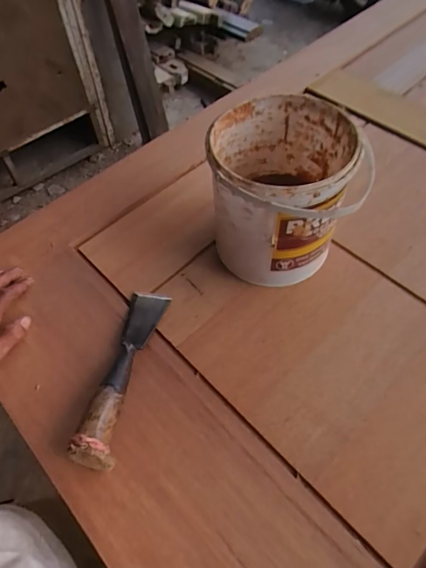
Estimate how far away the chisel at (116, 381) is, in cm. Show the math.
Opposite edges: (146, 294), (87, 468)
True size: about 23.5 cm
Apparent size = sqrt((146 - 87)^2 + (468 - 294)^2) = 184 px
Focal length: about 390 px
Depth = focal length * true size / apparent size = 390 * 23.5 / 184 = 49.8 cm
